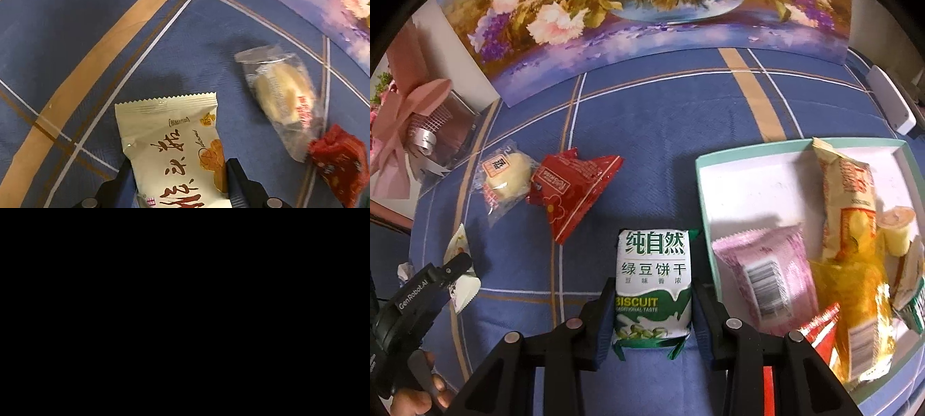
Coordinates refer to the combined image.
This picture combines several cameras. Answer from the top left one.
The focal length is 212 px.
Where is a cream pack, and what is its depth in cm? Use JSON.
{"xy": [177, 175], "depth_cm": 10.8}
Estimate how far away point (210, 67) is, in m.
0.192
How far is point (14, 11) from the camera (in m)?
0.176
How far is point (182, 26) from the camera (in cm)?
20.4
